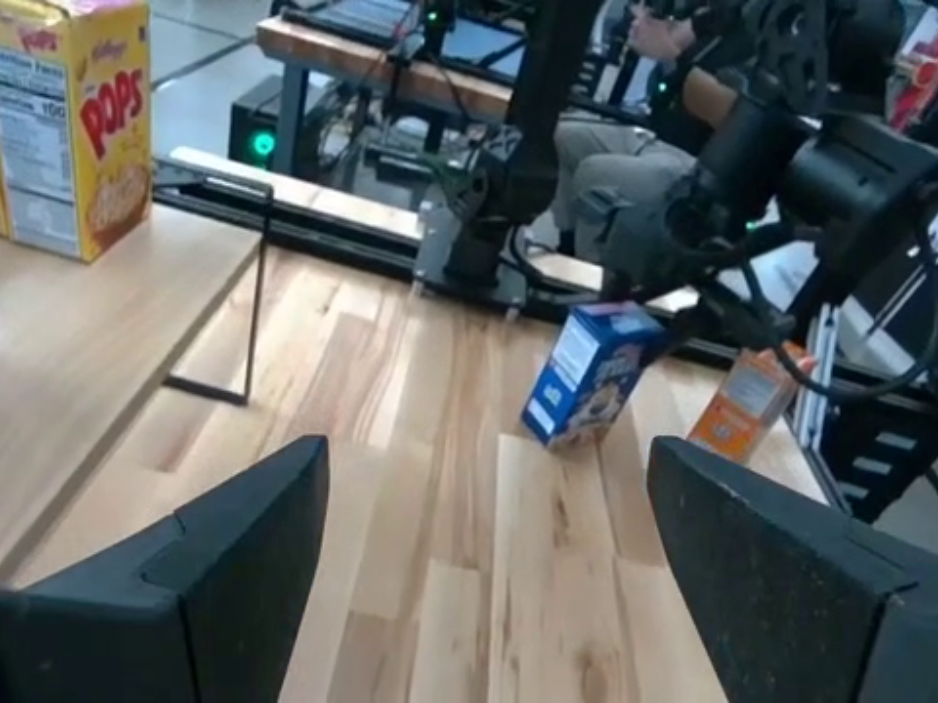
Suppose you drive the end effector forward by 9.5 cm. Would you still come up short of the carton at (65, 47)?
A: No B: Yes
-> B
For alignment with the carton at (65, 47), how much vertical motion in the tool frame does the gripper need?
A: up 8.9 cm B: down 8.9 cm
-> A
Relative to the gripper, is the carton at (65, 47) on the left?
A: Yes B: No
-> A
